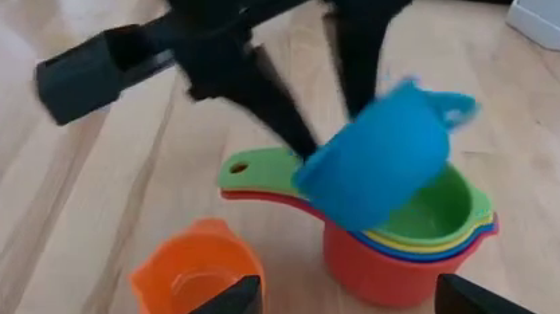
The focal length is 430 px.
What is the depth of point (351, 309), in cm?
24.4
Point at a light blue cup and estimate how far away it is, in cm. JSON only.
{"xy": [364, 173], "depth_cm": 15.9}
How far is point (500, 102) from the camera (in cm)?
40.5
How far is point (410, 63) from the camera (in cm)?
43.4
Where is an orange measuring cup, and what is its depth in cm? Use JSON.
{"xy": [203, 259], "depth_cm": 23.0}
